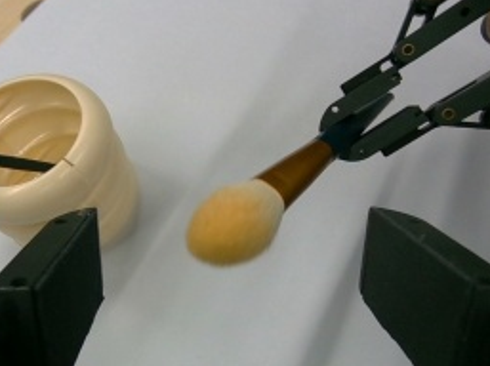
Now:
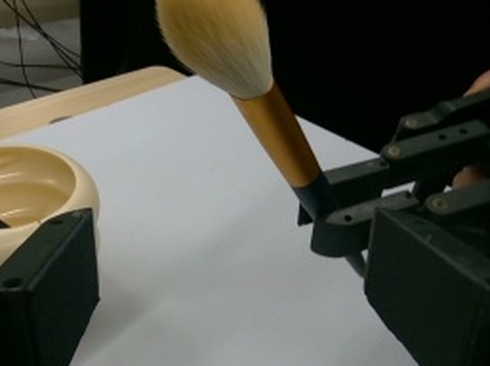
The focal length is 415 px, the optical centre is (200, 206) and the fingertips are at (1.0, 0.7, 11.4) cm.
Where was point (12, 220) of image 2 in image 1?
[38, 147]
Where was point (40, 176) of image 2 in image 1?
[43, 101]
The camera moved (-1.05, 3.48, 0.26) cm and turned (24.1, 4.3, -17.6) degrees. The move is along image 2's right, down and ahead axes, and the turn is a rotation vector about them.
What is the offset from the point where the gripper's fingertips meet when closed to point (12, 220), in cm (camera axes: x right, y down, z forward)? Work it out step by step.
Same point in image 1: (38, 147)
Lens distortion: small
Corrected for the turn = (38, 147) rotated by (-24.1, -4.3, 17.6) degrees = (0, 269)
Parallax in y = 269 − 220 = 49 px
Pixels from centre = 269 − 206 = 63 px
Depth = (focal length × move down − pixels from centre × move ahead) / parallax = (415 × 3.48 − 63 × 0.26) / 49 = (1444.2 − 16.38) / 49 = 1427.82 / 49 = 29.1 cm
Right of the camera = (x − centre x) × depth / focal length = (12 − 200) × 29.1 / 415 = -13.2 cm
Down from the camera = (y − centre y) × depth / focal length = (220 − 206) × 29.1 / 415 = 1.0 cm
From the fingertips = (right, down, depth) − fingertips = (-13.2, 1.0, 29.1) − (1.0, 0.7, 11.4) = (-14.2, 0.3, 17.7) cm
Would closing now pinch that exact spot? no
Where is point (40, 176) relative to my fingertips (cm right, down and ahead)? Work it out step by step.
Same point in image 1: (43, 101)
Lens distortion: small
Corrected for the turn = (43, 101) rotated by (-24.1, -4.3, 17.6) degrees = (26, 228)
Parallax in y = 228 − 176 = 52 px
Pixels from centre = 228 − 206 = 22 px
Depth = (focal length × move down − pixels from centre × move ahead) / parallax = (415 × 3.48 − 22 × 0.26) / 52 = (1444.2 − 5.72) / 52 = 1438.48 / 52 = 27.7 cm
Right of the camera = (x − centre x) × depth / focal length = (40 − 200) × 27.7 / 415 = -10.7 cm
Down from the camera = (y − centre y) × depth / focal length = (176 − 206) × 27.7 / 415 = -2.0 cm
From the fingertips = (right, down, depth) − fingertips = (-10.7, -2.0, 27.7) − (1.0, 0.7, 11.4) = (-11.7, -2.7, 16.3) cm
Would closing now pinch that exact spot? no
